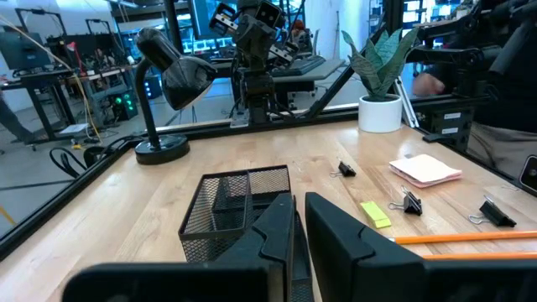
In camera-relative terms, what left/right, up/down and forward/back movement carries the orange pencil at pixel 517,234 to the position of the yellow-green eraser at pixel 379,219?
=> 0.136 meters left, 0.006 meters up, 0.048 meters forward.
which way does the yellow-green eraser need to move to get to the binder clip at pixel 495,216? left or right?
=> Right.
